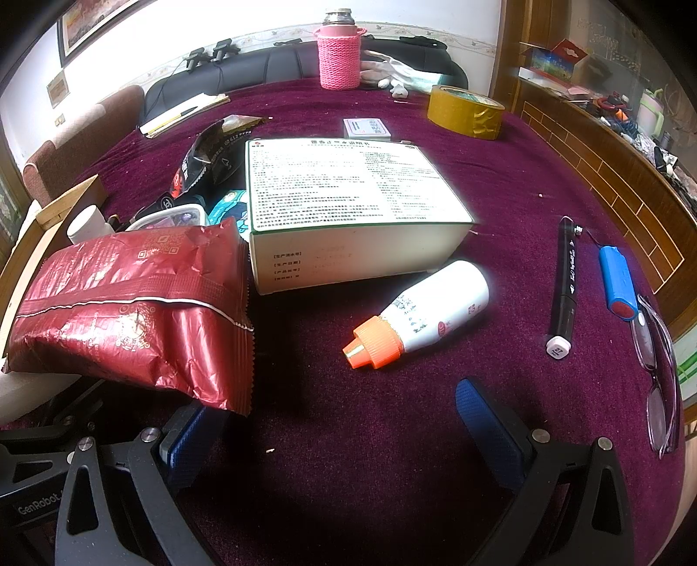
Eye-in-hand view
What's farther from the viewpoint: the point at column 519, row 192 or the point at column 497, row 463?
point at column 519, row 192
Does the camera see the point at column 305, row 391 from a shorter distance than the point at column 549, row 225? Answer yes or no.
yes
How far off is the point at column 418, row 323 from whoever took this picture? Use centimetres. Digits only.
10.4
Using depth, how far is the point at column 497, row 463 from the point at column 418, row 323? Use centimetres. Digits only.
6.3
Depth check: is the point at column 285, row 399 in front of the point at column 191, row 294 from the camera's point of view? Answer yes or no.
no
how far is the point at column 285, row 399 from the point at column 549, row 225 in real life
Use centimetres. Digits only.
24.1
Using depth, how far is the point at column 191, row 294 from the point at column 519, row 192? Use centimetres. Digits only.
27.2
